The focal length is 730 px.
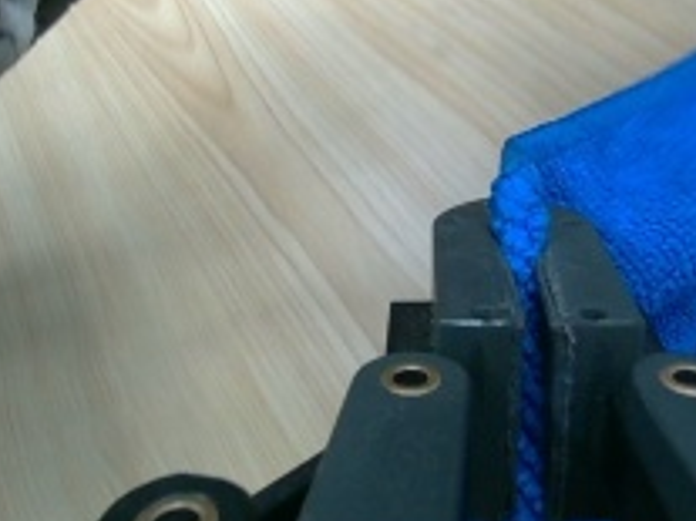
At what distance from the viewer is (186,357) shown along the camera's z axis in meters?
0.198

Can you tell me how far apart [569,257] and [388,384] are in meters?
0.034

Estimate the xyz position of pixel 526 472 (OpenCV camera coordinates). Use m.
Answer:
(0.021, 0.025, 0.085)

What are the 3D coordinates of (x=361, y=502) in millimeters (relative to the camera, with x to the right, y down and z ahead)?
(1, 18, 56)

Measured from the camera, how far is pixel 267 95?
0.257 m

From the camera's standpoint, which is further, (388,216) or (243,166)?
(243,166)

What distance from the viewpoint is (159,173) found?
0.801 ft

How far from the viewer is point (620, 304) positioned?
0.078 m

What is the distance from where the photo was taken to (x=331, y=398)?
0.182 meters

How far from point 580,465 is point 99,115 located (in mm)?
233

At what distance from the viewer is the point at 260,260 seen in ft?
0.697

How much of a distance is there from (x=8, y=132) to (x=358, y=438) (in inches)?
9.82

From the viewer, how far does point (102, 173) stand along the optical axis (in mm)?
250

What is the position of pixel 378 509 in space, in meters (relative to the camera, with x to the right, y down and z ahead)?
(0.002, 0.018, 0.055)

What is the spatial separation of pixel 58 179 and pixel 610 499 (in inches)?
8.62

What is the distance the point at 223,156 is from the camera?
0.795 feet

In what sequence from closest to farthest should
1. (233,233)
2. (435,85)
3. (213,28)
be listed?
(233,233)
(435,85)
(213,28)

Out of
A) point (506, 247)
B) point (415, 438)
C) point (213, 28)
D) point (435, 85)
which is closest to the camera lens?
point (415, 438)

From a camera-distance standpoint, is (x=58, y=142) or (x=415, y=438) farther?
(x=58, y=142)

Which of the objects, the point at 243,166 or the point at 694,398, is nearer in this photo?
the point at 694,398

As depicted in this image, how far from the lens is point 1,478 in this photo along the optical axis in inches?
7.45

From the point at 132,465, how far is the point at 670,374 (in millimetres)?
145
